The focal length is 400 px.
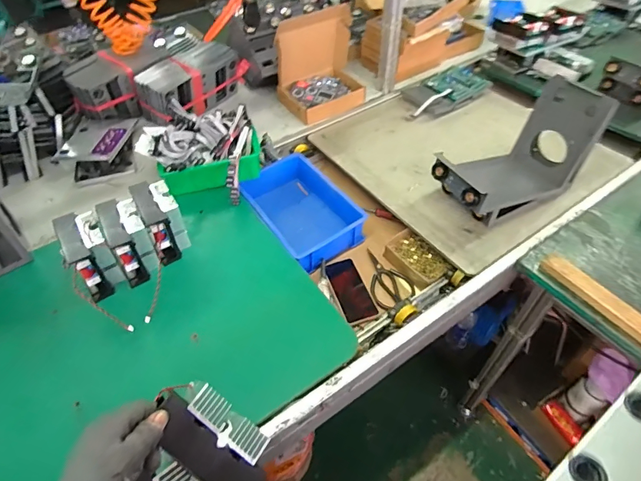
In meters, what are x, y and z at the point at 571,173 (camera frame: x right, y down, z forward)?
(0.550, -0.150, 0.894)

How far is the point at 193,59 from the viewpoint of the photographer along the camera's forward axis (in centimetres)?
117.0

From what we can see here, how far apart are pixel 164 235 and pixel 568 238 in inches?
32.54

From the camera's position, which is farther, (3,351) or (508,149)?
(508,149)

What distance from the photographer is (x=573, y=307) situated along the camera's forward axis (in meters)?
0.777

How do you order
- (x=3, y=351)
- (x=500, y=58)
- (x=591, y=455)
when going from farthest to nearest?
(x=500, y=58) → (x=3, y=351) → (x=591, y=455)

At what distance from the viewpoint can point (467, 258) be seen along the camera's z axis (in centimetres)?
83.5

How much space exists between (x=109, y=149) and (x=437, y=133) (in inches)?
34.21

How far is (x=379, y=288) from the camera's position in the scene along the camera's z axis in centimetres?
87.9

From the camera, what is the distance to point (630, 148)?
1082 mm

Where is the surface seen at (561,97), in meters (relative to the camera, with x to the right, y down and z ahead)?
(0.526, -0.316, 0.878)

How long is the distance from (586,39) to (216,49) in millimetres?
1251

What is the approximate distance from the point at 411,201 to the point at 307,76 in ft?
1.848

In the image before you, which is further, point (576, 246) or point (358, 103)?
point (358, 103)

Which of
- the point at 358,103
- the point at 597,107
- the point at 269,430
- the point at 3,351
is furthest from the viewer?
the point at 358,103

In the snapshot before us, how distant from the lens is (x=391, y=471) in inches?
49.76

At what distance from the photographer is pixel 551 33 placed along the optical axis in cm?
124.2

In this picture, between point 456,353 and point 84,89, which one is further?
point 456,353

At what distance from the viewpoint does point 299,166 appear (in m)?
1.046

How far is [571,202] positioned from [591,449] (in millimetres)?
720

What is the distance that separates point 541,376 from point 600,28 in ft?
3.918

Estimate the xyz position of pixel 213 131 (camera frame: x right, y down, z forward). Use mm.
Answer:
(-266, -273, 975)

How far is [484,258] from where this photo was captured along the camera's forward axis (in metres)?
0.830
